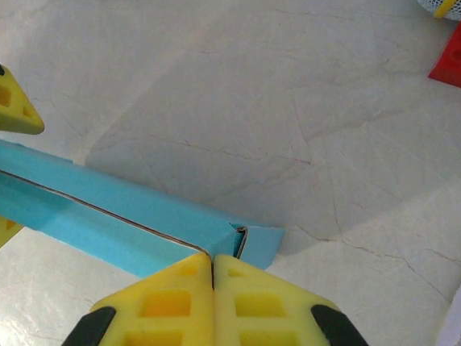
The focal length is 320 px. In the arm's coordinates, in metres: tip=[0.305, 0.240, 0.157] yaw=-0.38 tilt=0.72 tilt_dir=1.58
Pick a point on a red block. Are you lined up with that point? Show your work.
Red block: pixel (453, 64)
Spot straight below the gripper: (272, 242)
Error right in the image ≈ 0.114 m
Error up in the image ≈ 0.104 m
Image right, in the arm's axes = (cos(yaw), sin(yaw)) = (cos(-0.38), sin(-0.38)) = (0.929, -0.371)
Image up, in the arm's axes = (-sin(yaw), cos(yaw)) = (0.371, 0.929)
Move = error right · image right + error up · image up = 0.114 · (0.929, -0.371) + 0.104 · (0.371, 0.929) = (0.144, 0.054) m
Target = tip + move = (0.305, 0.240) + (0.144, 0.054) = (0.449, 0.294) m
Distance to move = √(0.144² + 0.054²) = 0.154 m
Lined up (within 0.02 m)? 0.154 ≥ 0.02, so no
